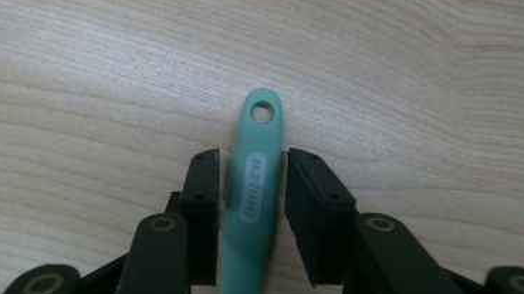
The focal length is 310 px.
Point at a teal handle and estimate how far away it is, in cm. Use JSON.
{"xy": [259, 144], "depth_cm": 9.0}
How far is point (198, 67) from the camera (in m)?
0.113
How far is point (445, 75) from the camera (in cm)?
11.0
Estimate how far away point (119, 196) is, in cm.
11.6
